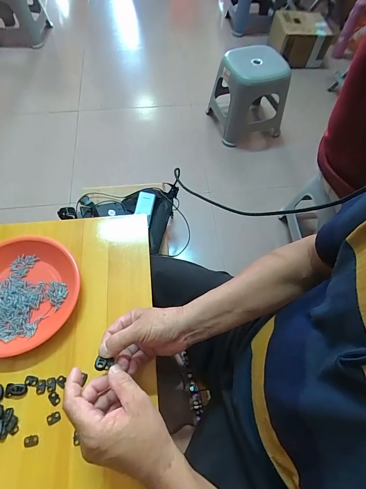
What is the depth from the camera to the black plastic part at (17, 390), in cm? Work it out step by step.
Edges: (5, 390), (27, 390)
True span across the view: about 3.2 cm
Span in pixels = 27 - 5 = 22 px
Focal length: about 270 px
Depth = focal length * true span / span in pixels = 270 * 3.2 / 22 = 39.3 cm
